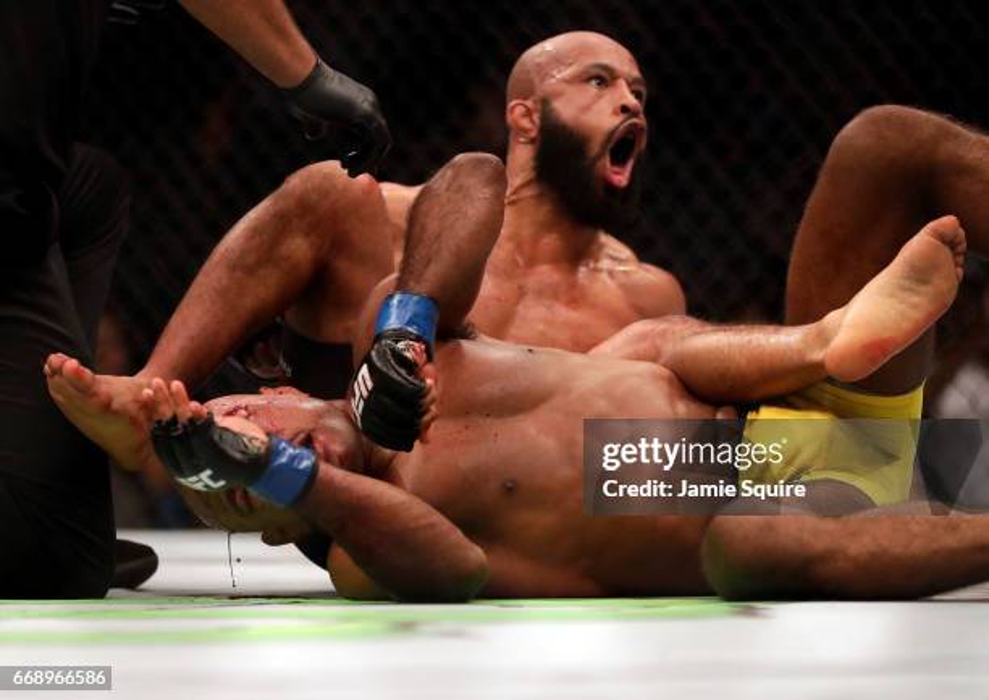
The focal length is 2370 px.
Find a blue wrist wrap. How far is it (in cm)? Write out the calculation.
Location: (286, 472)
Edges: (269, 500), (303, 448)
Size in pixels = √((303 - 269)² + (500 - 448)²) = 62 px
True size ≈ 7.5 cm
Depth = focal length · true size / size in pixels = 2370 · 7.5 / 62 = 286.7 cm
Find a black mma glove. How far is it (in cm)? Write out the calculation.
Location: (233, 459)
Edges: (152, 440), (314, 479)
Size in pixels = √((314 - 152)² + (479 - 440)²) = 167 px
True size ≈ 19.9 cm
Depth = focal length · true size / size in pixels = 2370 · 19.9 / 167 = 282.4 cm
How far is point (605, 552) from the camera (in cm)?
307.9
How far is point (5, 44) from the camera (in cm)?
289.6
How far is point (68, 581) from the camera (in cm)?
312.6
